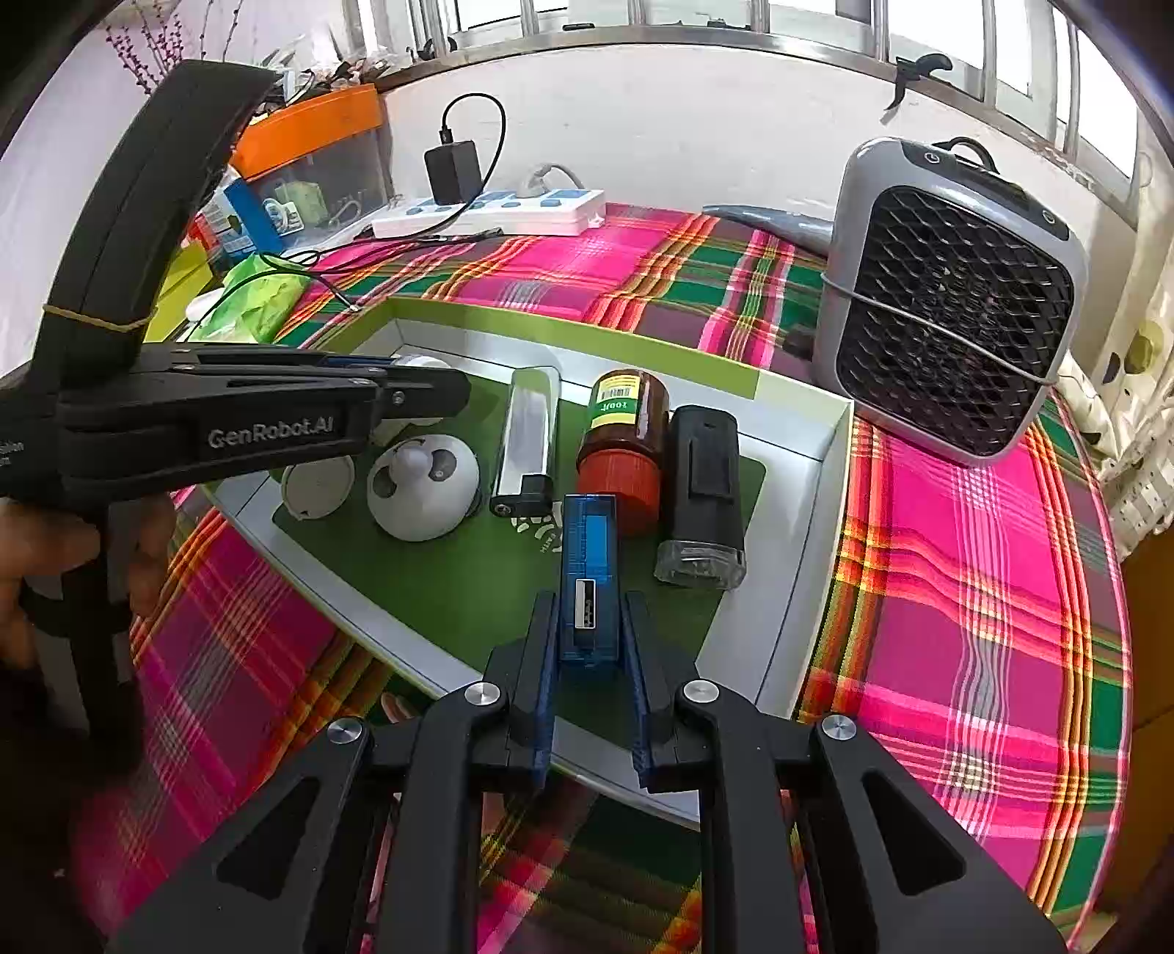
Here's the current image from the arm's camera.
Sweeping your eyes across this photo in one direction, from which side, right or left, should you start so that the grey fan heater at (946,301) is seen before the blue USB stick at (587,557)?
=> right
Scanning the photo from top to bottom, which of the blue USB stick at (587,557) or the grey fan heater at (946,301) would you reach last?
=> the blue USB stick
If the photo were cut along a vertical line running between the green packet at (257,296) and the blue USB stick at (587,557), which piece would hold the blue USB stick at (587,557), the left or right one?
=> right
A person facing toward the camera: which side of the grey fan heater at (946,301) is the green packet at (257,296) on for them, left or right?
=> right
